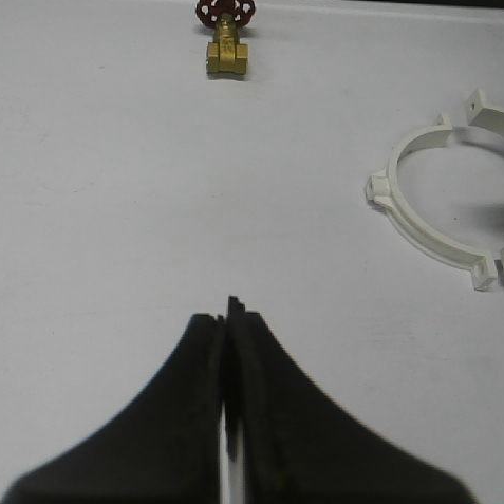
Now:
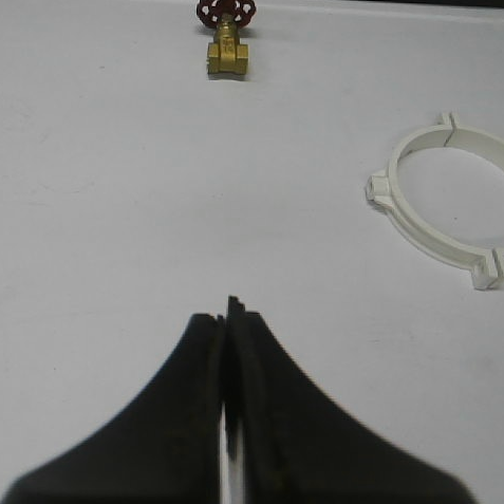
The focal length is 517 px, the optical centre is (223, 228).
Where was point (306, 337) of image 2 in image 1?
[306, 338]
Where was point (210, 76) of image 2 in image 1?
[210, 76]
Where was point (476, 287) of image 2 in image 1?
[476, 288]
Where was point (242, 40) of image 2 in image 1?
[242, 40]
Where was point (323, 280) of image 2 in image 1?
[323, 280]
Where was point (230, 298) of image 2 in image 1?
[230, 298]
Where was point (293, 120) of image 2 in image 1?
[292, 120]
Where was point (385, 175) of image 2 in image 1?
[385, 176]
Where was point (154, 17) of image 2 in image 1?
[154, 17]
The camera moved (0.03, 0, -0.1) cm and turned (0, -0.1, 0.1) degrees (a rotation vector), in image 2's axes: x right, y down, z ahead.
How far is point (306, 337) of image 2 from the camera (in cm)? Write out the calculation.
Same point in image 1: (306, 338)
Lens distortion: small
Corrected for the turn = (306, 338) rotated by (0, 0.1, -0.1) degrees = (307, 338)
Parallax in x = 307 - 306 = 1 px, too small to triangulate
Depth ~ 32.8 cm
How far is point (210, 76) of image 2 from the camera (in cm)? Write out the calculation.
Same point in image 1: (210, 76)
Lens distortion: small
Corrected for the turn = (210, 76) rotated by (0, 0.1, -0.1) degrees = (211, 76)
Parallax in x = 211 - 210 = 1 px, too small to triangulate
Depth ~ 45.4 cm
